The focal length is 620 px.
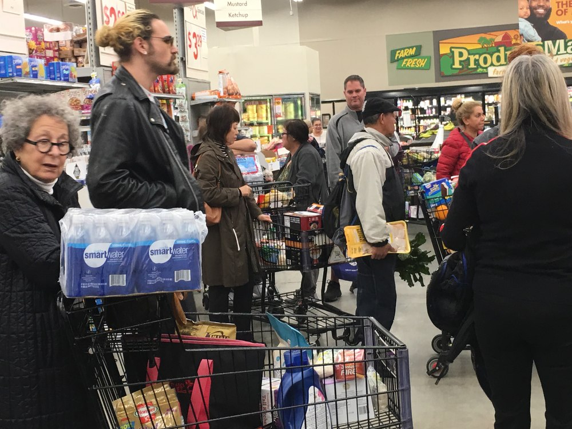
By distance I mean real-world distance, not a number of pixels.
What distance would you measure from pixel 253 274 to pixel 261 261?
287 mm

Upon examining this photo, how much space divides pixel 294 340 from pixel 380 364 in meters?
0.30

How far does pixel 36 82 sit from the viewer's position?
437 centimetres

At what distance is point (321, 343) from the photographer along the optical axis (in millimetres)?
4598

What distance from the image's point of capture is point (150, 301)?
5.87ft

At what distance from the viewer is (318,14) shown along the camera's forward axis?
724 inches

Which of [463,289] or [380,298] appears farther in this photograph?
[380,298]

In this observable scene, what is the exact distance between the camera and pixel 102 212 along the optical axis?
1.58 meters

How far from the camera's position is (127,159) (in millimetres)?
2000

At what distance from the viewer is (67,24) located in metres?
5.46

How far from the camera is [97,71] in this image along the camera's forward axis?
5531 mm

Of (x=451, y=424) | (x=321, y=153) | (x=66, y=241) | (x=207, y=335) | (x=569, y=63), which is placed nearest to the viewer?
(x=66, y=241)

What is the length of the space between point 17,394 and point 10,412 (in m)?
0.06

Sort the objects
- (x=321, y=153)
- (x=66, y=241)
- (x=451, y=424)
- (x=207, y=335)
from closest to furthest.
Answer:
(x=66, y=241) → (x=207, y=335) → (x=451, y=424) → (x=321, y=153)

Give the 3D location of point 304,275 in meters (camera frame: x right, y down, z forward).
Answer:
(0.14, 0.49, 4.92)

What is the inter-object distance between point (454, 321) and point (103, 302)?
63.3 inches

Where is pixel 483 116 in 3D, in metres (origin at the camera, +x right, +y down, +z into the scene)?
(1.81, -0.90, 5.64)

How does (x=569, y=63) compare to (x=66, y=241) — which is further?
(x=569, y=63)

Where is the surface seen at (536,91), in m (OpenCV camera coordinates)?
(0.86, -0.42, 2.12)

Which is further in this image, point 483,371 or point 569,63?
point 569,63

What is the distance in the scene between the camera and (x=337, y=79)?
59.8ft

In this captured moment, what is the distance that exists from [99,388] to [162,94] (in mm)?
5354

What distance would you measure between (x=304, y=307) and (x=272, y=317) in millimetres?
2802
